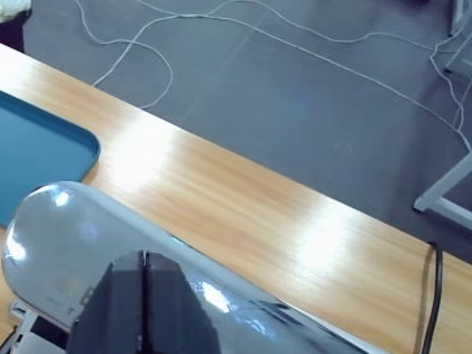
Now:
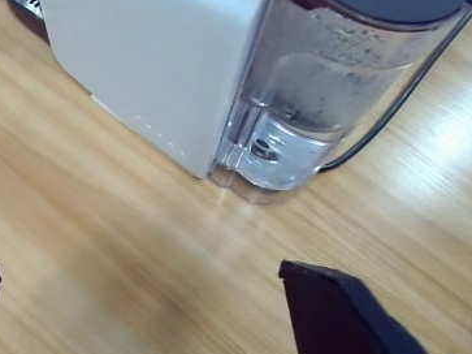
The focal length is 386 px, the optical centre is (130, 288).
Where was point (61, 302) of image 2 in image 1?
out of view
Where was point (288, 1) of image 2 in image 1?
out of view
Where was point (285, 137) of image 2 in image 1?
out of view
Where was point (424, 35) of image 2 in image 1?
out of view
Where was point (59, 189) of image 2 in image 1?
out of view
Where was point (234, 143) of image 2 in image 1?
out of view
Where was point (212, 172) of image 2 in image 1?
out of view
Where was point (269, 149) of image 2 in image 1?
out of view
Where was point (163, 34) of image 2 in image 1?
out of view
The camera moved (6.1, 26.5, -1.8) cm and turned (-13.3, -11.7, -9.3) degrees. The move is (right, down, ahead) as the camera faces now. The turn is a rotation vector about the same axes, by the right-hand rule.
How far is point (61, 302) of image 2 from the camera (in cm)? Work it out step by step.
In image 1: out of view, so can't triangulate
Estimated depth ≈ 29.3 cm
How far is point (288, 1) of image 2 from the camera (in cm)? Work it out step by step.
In image 1: out of view, so can't triangulate
Estimated depth ≈ 16.3 cm
